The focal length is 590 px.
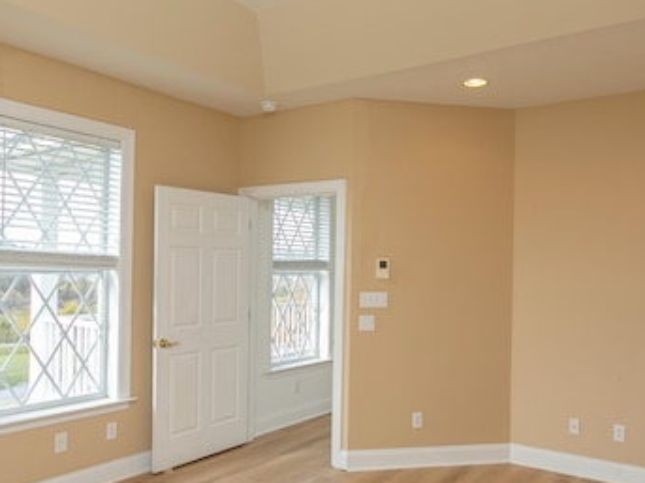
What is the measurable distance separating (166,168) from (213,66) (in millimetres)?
848

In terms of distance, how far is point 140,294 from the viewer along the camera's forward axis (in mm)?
4085

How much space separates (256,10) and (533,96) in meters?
1.93

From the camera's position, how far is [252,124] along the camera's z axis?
15.7 feet

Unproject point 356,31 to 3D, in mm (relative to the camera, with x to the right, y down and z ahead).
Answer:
(210, -1264, 3616)

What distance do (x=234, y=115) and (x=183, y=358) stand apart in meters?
1.95

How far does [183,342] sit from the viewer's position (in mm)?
4167

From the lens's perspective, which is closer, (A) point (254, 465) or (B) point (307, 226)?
(A) point (254, 465)

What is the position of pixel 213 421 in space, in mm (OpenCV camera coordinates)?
(-807, 1348, 4357)

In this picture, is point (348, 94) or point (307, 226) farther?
point (307, 226)

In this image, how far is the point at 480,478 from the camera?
12.7 ft

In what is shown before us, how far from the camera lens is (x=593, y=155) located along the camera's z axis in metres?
4.00

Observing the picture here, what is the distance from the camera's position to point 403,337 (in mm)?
4185

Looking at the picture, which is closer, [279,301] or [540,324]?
[540,324]

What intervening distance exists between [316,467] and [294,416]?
4.24 feet

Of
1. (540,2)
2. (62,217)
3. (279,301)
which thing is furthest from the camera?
(279,301)

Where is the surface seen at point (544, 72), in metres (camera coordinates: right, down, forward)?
(1.34, -1.01, 3.53)

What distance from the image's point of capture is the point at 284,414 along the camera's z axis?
530 cm

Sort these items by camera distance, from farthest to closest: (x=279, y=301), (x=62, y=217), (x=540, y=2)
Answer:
(x=279, y=301) > (x=62, y=217) > (x=540, y=2)

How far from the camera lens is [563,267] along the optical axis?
4095 mm

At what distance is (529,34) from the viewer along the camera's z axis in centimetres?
305

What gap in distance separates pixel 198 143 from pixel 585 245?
114 inches

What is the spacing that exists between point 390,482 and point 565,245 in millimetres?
2039
